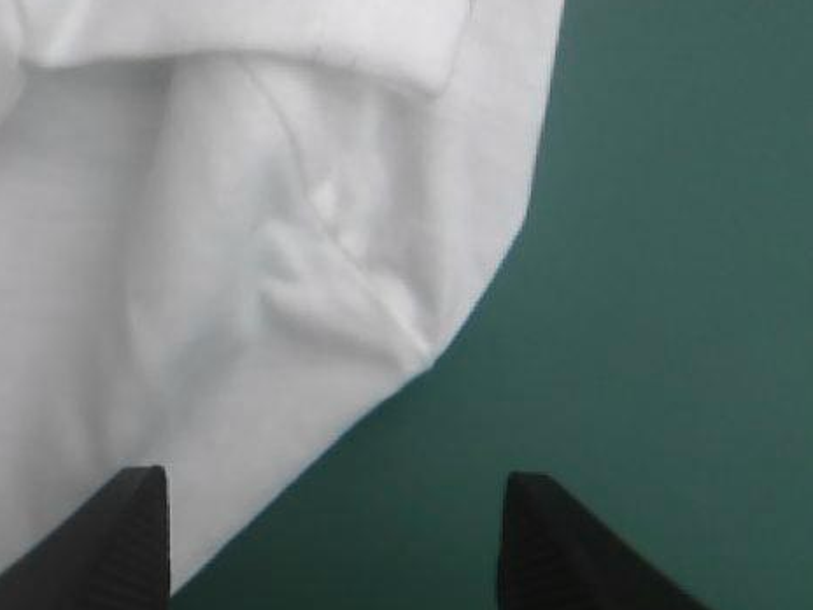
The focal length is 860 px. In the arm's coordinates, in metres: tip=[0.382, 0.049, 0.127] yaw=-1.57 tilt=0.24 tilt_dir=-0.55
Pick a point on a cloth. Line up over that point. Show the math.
Cloth: pixel (130, 195)
Where the gripper would land: (303, 438)
Gap right in the image ≈ -0.031 m
Gap up in the image ≈ 0.046 m
Image right, in the arm's axes = (cos(yaw), sin(yaw)) = (cos(-1.57), sin(-1.57)) = (0.001, -1.000)
Image up, in the arm's axes = (-sin(yaw), cos(yaw)) = (1.000, 0.001)
Move = gap right × image right + gap up × image up = -0.031 × (0.001, -1.000) + 0.046 × (1.000, 0.001) = (0.046, 0.031) m
New position = tip + move = (0.382, 0.049) + (0.046, 0.031) = (0.428, 0.080) m
Distance to move = √(0.046² + 0.031²) = 0.055 m
Lined up already (within 0.02 m)? 0.055 ≥ 0.02, so no
